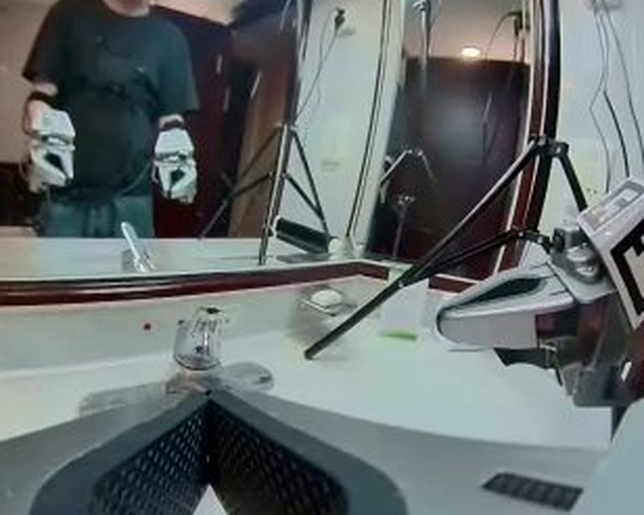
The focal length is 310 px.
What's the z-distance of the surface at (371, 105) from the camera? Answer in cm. 100.9 centimeters
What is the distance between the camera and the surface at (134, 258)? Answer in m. 0.447 meters
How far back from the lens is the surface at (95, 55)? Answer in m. 0.593 meters
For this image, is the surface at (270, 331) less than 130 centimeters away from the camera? Yes
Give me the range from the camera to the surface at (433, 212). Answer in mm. 962 millimeters
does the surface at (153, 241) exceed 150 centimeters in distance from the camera No
